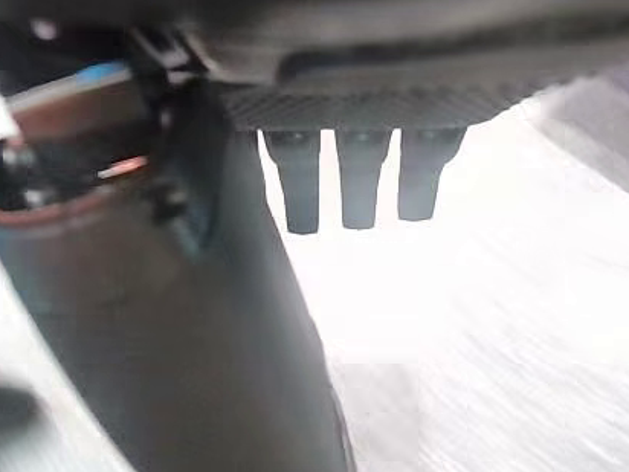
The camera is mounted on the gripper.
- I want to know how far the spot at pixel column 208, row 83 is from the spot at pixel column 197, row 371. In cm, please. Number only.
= 3.8
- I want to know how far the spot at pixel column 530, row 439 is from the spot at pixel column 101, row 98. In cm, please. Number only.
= 43.8
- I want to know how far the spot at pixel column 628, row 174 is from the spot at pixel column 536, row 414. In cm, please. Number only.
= 30.7
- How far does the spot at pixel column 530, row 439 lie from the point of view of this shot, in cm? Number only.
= 38.6
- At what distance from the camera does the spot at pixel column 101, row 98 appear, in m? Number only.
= 0.052
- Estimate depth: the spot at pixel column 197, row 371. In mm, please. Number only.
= 63
